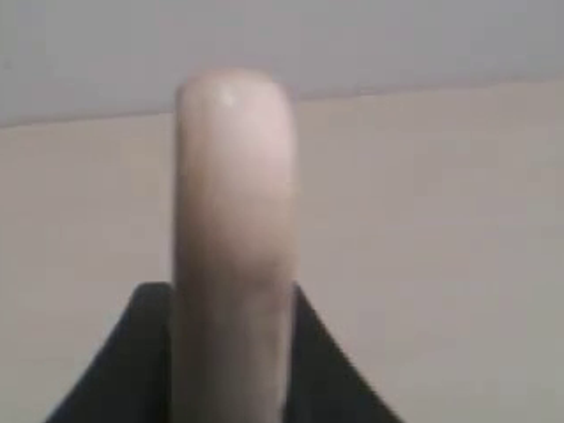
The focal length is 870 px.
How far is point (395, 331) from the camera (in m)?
0.344
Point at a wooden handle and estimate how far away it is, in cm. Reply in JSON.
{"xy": [234, 220], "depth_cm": 7.8}
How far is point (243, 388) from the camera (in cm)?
8.2
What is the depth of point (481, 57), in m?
0.484
